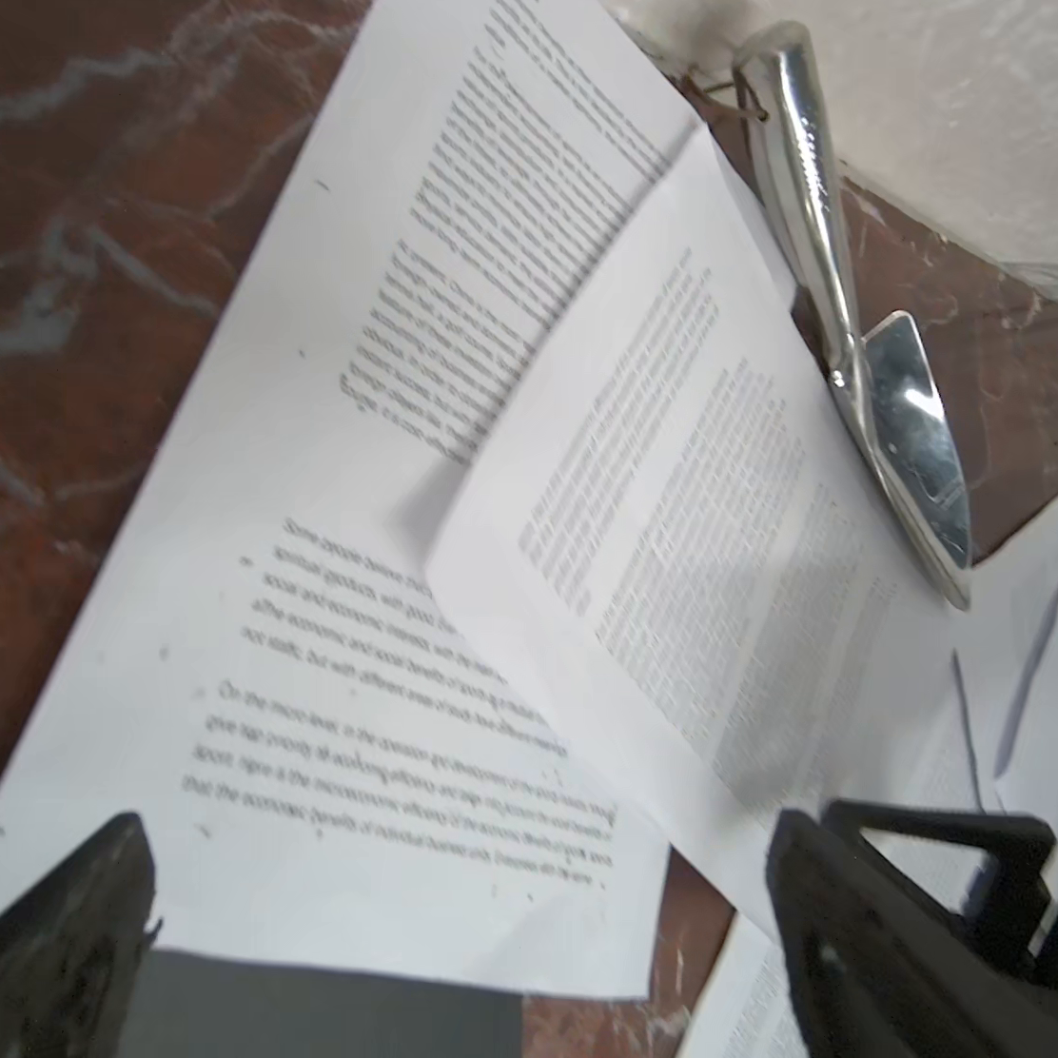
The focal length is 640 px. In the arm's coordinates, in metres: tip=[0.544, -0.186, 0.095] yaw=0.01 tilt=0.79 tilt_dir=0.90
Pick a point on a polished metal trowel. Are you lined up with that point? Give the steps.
Polished metal trowel: pixel (862, 342)
Spot straight below the gripper: (282, 738)
Offset right in the image ≈ 0.264 m
Offset up in the image ≈ 0.135 m
Image right, in the arm's axes = (cos(yaw), sin(yaw)) = (cos(0.01), sin(0.01)) = (1.000, 0.010)
Image up, in the arm's axes = (-sin(yaw), cos(yaw)) = (-0.010, 1.000)
Move = offset right × image right + offset up × image up = 0.264 × (1.000, 0.010) + 0.135 × (-0.010, 1.000) = (0.263, 0.138) m
Goal = tip + move = (0.544, -0.186) + (0.263, 0.138) = (0.807, -0.048) m
Length of the move = √(0.263² + 0.138²) = 0.297 m
Lined up (within 0.02 m)? 0.297 ≥ 0.02, so no
